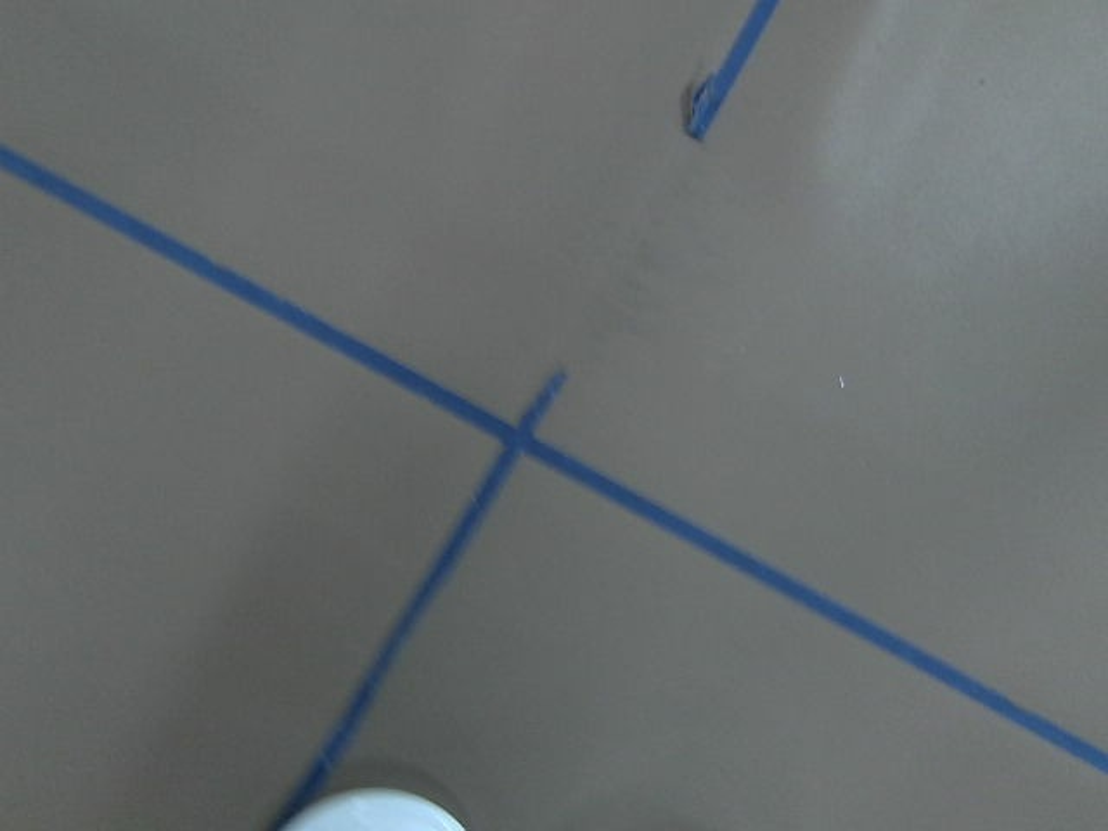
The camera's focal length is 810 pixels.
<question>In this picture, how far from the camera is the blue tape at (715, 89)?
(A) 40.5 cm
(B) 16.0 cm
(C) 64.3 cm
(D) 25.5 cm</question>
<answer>A</answer>
